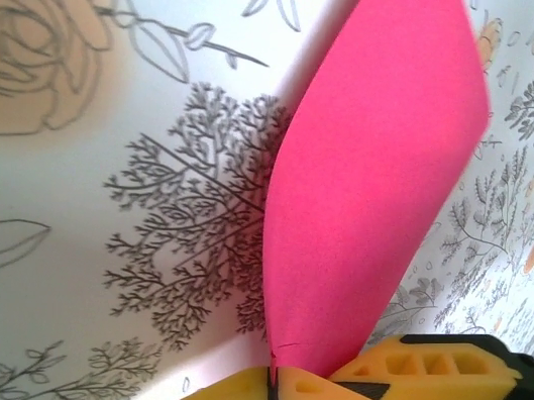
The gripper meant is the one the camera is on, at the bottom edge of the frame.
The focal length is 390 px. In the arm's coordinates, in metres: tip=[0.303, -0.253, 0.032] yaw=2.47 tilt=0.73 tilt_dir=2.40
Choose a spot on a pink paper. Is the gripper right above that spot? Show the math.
Pink paper: pixel (386, 130)
Going straight down, the gripper lands at: (227, 348)
Gap right in the image ≈ 0.055 m
Gap up in the image ≈ 0.050 m
Image right, in the arm's axes = (cos(yaw), sin(yaw)) = (cos(2.47), sin(2.47)) = (-0.783, 0.622)
Image up, in the arm's axes = (-sin(yaw), cos(yaw)) = (-0.622, -0.783)
Move = gap right * image right + gap up * image up = 0.055 * (-0.783, 0.622) + 0.050 * (-0.622, -0.783) = (-0.074, -0.005) m
New position = tip + move = (0.303, -0.253) + (-0.074, -0.005) = (0.229, -0.258) m
Distance to move = sqrt((-0.074)^2 + (-0.005)^2) = 0.074 m
Lined up (within 0.02 m)? 0.074 >= 0.02, so no
